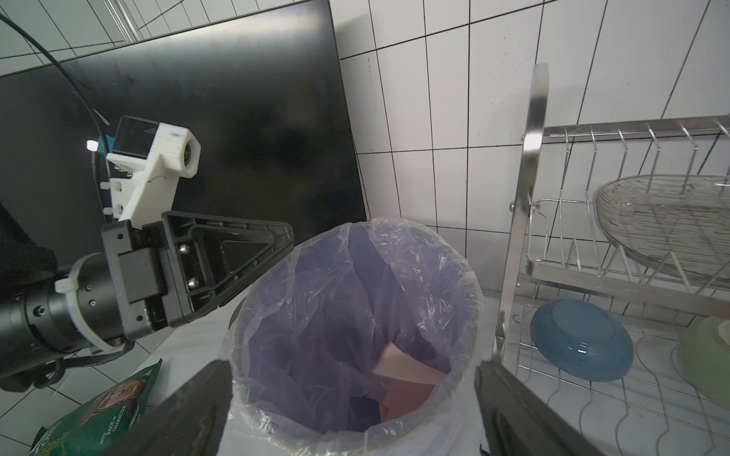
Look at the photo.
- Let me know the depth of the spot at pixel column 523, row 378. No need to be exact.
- Depth: 38 cm.
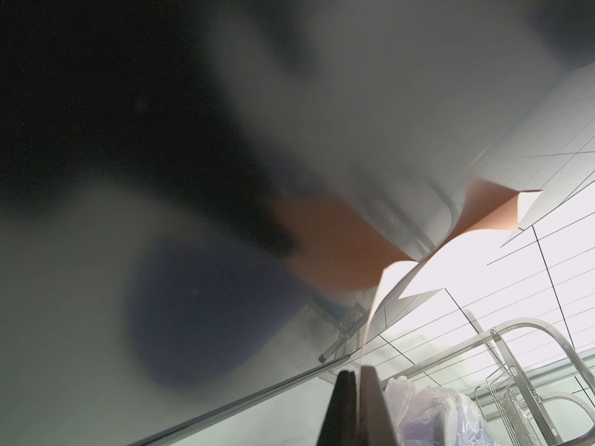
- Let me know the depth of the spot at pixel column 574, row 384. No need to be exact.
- Depth: 55 cm.
